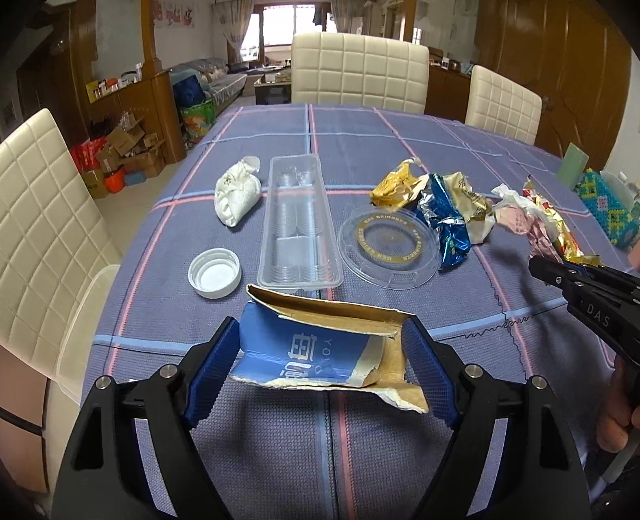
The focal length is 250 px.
(1) Please tell me the depth of the point at <293, 162> as seen from the camera. (Unit: inches)
Solution: approx. 10.9 inches
(2) Give me the range from the camera to the point at <375, 372>. (Unit: inches)
Solution: approx. 4.4 inches
(3) From the camera's point of view, which is nearer: the point at <166, 127> or the point at <362, 289>?
Solution: the point at <362, 289>
(4) Could you tell me how far apart the point at <375, 372> and the point at <359, 79> really are? (Unit: inches)
Solution: approx. 28.4 inches
(5) Answer this for the image: the point at <444, 102> closer to the camera than the point at <437, 161>? Reply YES or NO.
Solution: NO
(6) From this vantage point, how far off is the point at <359, 79>? (Unit: inches)
Solution: approx. 22.2 inches
(7) If you measured straight from the point at <293, 162> to the point at <362, 289> with a ruler, what would you get? (Unit: inches)
Solution: approx. 7.0 inches
